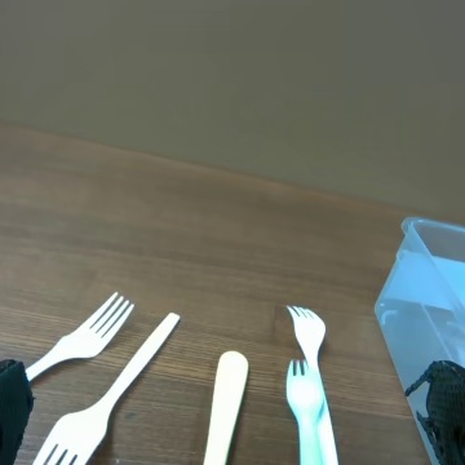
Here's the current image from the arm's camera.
1. Which way, right or left, should a helper shove the long white handle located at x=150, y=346, as seen by the camera, so the gap between it and the gripper shrinks?
A) right
B) left
A
2. A puck slides from the long white handle horizontally toward the left border of the image. Will it go over the image's central vertical line?
A) no
B) yes
A
